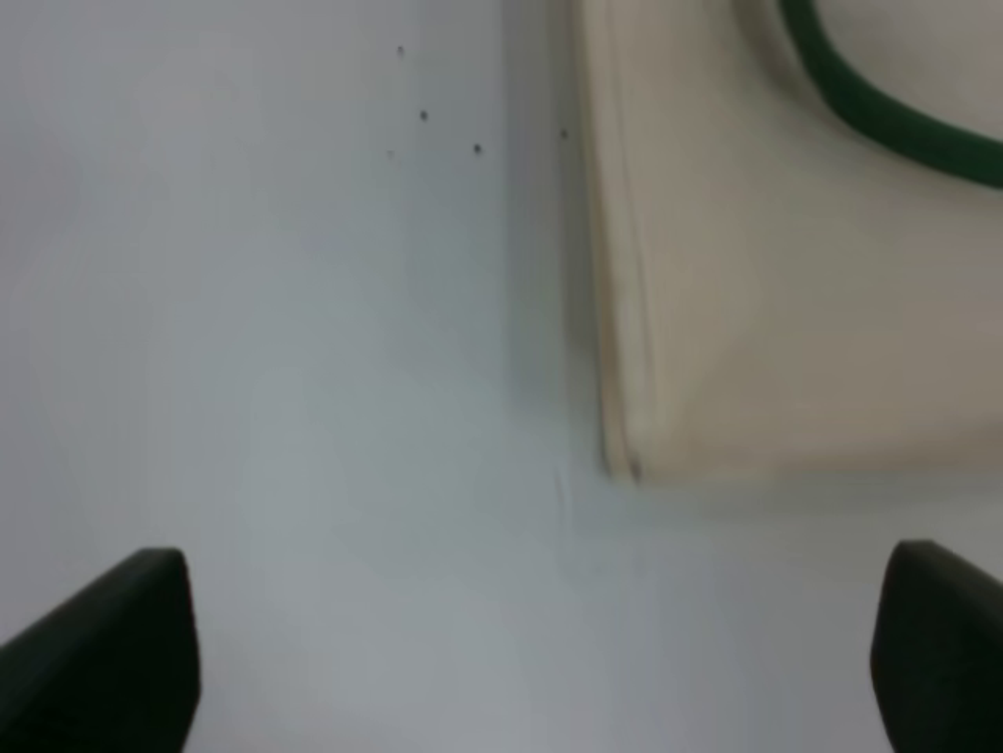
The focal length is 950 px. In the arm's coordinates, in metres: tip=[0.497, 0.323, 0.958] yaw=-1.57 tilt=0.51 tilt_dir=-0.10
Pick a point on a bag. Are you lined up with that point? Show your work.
Bag: at (784, 314)
Where the gripper would land: (484, 524)
Gap right in the image ≈ 0.105 m
Gap up in the image ≈ 0.073 m
Image right, in the arm's axes = (cos(yaw), sin(yaw)) = (cos(-1.57), sin(-1.57)) = (0.001, -1.000)
Image up, in the arm's axes = (-sin(yaw), cos(yaw)) = (1.000, 0.001)
Move = gap right * image right + gap up * image up = 0.105 * (0.001, -1.000) + 0.073 * (1.000, 0.001) = (0.073, -0.105) m
Target = tip + move = (0.497, 0.323) + (0.073, -0.105) = (0.570, 0.218) m
Distance to move = sqrt(0.073^2 + (-0.105)^2) = 0.128 m
Lined up (within 0.02 m)? 0.128 >= 0.02, so no
